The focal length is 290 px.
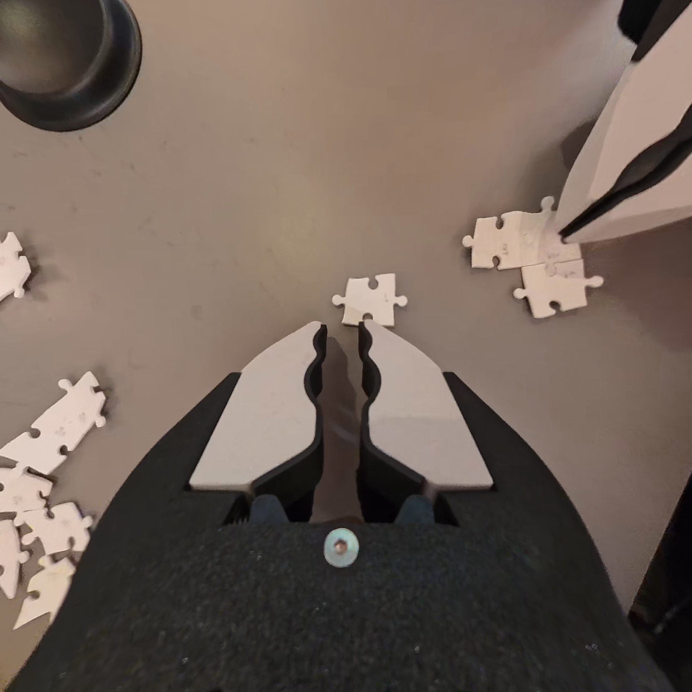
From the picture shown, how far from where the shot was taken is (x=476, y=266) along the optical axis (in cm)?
15.4

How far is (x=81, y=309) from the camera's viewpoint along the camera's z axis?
165 mm

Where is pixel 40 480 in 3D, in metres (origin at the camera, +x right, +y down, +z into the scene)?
(-0.168, 0.074, 0.160)

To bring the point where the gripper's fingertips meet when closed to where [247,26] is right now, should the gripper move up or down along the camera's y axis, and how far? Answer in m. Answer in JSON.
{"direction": "up", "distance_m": 0.171}

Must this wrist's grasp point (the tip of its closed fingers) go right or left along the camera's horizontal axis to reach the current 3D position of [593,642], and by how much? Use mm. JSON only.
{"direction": "right", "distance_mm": 35}

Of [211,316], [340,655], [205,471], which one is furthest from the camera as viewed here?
[211,316]

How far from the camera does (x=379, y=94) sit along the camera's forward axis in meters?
0.161

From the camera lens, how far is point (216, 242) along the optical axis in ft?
0.534

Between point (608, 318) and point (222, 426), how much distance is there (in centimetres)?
19.1

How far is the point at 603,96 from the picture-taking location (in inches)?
6.11

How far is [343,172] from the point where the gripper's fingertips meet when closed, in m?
0.088

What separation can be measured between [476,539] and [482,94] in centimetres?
20.8

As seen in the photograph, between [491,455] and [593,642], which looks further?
[491,455]

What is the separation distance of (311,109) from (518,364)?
18.0 cm

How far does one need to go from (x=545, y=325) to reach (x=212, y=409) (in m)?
0.164

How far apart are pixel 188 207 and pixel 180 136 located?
4.1 centimetres

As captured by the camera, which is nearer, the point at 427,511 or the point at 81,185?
the point at 427,511

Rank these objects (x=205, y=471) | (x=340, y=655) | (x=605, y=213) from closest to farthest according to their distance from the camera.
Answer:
(x=340, y=655), (x=205, y=471), (x=605, y=213)

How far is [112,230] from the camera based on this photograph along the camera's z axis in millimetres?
165

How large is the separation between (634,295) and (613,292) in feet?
0.036

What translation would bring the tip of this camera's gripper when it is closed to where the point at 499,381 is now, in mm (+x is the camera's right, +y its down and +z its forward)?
(83, 29, 12)

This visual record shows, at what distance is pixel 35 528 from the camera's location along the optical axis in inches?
6.31

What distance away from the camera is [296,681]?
37mm

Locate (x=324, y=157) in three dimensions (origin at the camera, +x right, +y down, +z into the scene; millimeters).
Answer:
(-12, -105, 161)

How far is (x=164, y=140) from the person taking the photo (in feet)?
0.541

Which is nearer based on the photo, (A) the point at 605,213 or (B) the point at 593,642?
(B) the point at 593,642

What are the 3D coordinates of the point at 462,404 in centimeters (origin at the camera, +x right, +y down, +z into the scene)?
(3.3, 1.7, 8.2)
